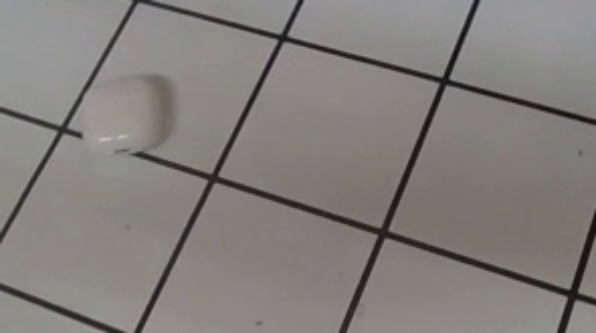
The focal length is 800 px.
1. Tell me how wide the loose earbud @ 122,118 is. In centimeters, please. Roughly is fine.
5 centimeters
